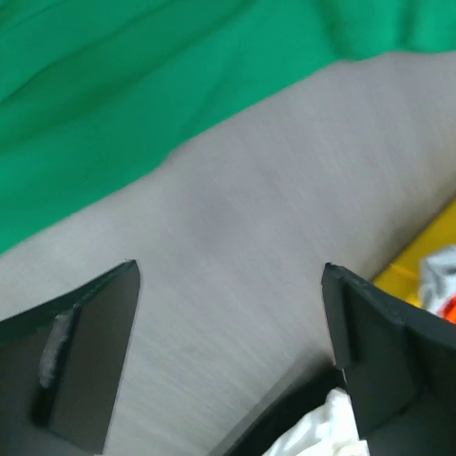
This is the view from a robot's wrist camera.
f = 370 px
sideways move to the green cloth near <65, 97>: left: 0.089 m
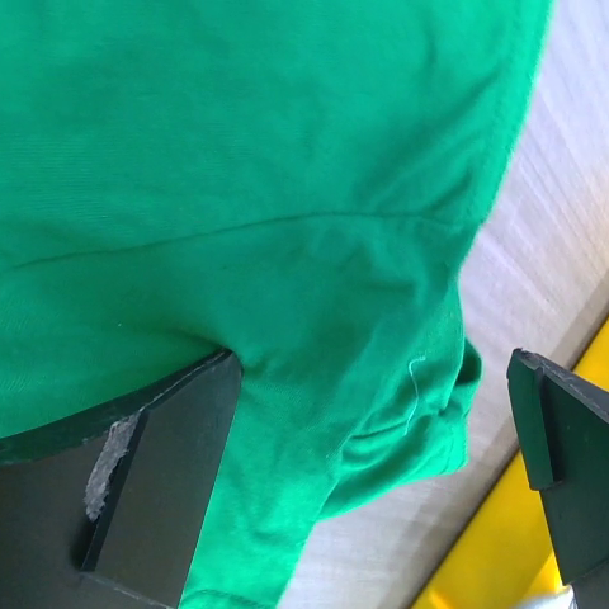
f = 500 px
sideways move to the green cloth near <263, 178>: left: 0.029 m
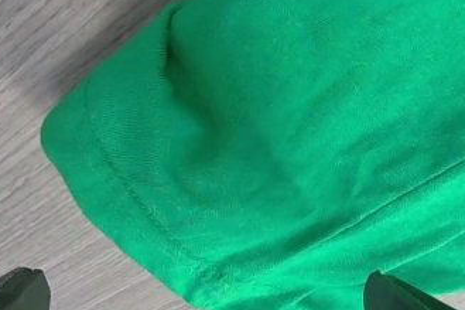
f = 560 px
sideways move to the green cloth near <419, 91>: right: 0.056 m
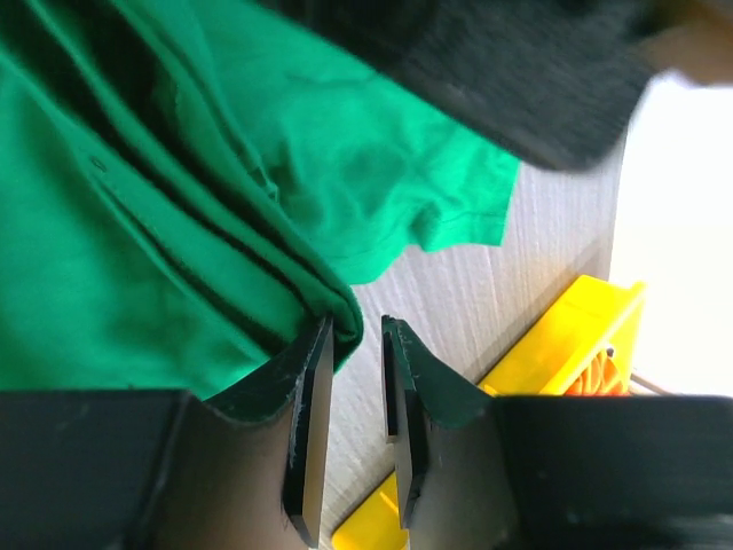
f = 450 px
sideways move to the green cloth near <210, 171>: left: 0.048 m
